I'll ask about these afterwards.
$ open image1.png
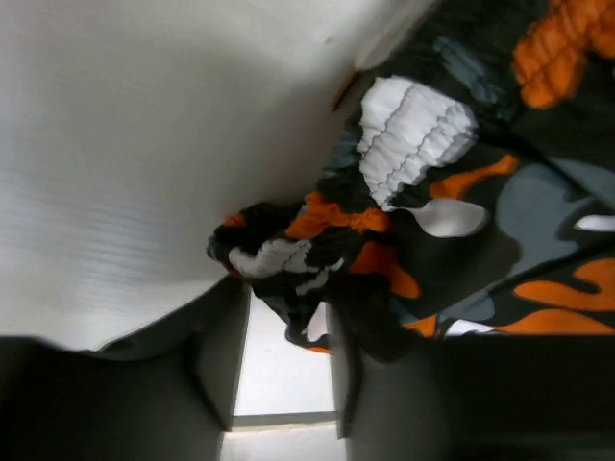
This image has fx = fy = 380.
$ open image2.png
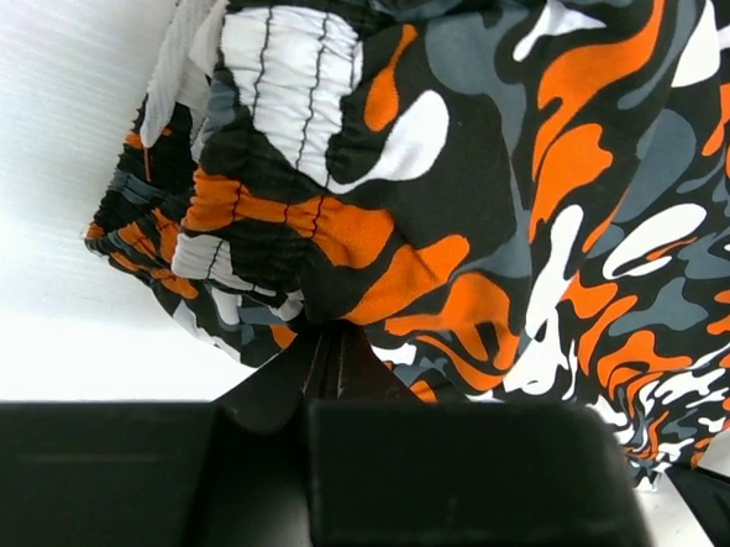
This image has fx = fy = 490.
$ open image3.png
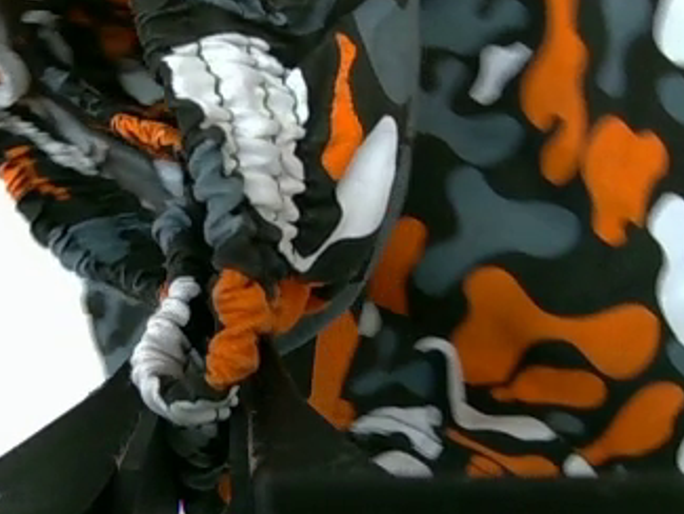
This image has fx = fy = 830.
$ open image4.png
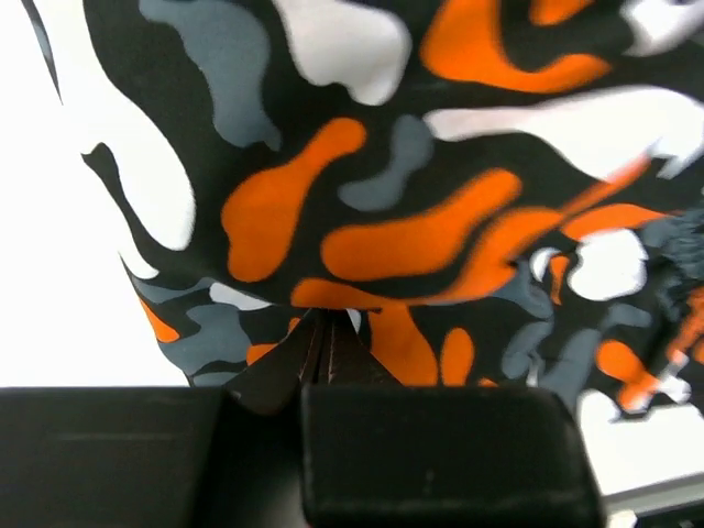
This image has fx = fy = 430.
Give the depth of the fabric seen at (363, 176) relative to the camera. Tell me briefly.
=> Estimated at 9.8cm.
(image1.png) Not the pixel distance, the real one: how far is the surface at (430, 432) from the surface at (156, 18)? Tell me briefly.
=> The distance is about 8.4cm.
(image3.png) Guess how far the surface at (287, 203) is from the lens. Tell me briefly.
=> The camera is 13.7cm from the surface at (287, 203).
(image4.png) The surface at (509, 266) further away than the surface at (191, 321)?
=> no
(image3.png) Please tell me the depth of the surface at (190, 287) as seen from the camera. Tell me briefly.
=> Maybe 13.1cm.
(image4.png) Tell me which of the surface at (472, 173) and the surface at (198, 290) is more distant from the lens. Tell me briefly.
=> I'd go with the surface at (198, 290).
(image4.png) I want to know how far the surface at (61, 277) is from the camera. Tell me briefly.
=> Roughly 15.9cm from the viewpoint.
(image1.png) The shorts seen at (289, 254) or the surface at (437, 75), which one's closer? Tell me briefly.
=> Pretty sure it's the surface at (437, 75).
